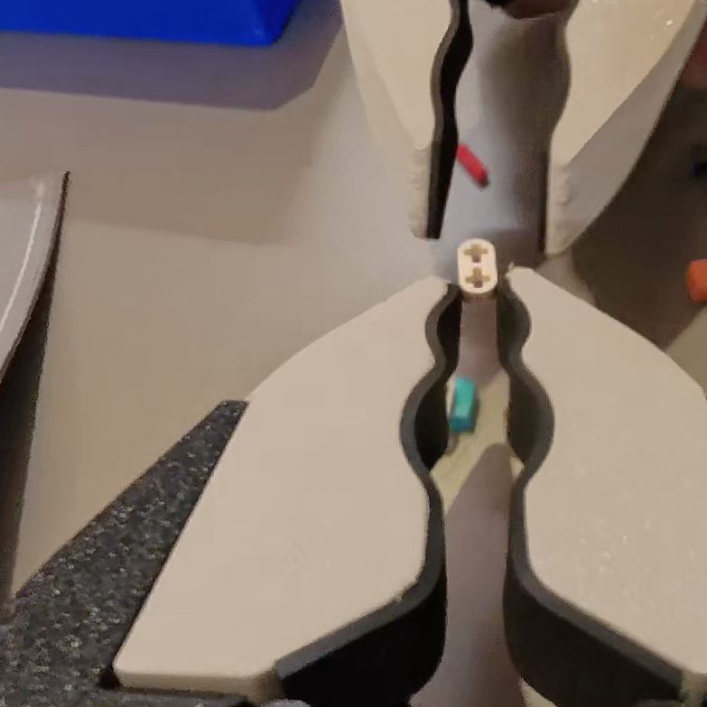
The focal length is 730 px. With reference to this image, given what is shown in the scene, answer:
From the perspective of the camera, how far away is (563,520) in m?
0.08

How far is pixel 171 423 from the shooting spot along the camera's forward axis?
0.21m

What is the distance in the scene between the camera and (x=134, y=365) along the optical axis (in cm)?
22.7

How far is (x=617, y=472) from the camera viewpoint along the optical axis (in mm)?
80

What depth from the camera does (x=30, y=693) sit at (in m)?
0.07

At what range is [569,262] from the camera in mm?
201

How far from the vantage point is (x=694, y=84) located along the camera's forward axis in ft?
0.71

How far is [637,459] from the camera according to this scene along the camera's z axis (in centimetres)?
8.1
